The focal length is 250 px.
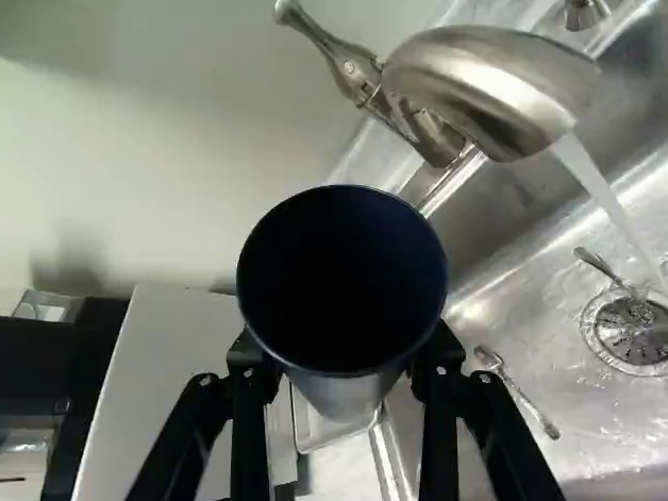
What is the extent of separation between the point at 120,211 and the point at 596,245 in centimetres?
76.6

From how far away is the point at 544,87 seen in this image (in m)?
0.103

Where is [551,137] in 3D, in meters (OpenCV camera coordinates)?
(0.092, -0.048, 0.106)

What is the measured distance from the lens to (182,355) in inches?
17.17

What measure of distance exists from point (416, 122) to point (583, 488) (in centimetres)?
51.1

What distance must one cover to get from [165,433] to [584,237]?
0.535m

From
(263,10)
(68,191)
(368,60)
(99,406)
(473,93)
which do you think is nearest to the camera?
(473,93)

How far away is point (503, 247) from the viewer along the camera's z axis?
16.79 inches

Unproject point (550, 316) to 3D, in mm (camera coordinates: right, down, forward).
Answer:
(344, 106, 386)

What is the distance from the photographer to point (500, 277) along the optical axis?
44.7 cm

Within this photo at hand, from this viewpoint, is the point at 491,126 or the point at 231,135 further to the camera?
the point at 231,135

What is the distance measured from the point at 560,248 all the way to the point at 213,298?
0.641 m

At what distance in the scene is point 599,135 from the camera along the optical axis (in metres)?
0.304

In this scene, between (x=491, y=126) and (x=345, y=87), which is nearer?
(x=491, y=126)

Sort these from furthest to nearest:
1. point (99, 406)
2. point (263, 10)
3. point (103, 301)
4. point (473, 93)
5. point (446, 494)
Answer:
point (103, 301) → point (99, 406) → point (263, 10) → point (473, 93) → point (446, 494)

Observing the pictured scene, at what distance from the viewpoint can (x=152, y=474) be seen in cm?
8.2

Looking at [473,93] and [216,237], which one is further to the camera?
[216,237]

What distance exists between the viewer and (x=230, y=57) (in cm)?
33.1

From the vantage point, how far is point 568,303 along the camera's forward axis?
1.223ft

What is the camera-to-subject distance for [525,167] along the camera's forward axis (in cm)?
33.1

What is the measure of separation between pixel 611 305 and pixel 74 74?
0.760 m

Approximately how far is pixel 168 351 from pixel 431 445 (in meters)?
0.475

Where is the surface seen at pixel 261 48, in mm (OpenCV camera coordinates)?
(-91, -251, 329)
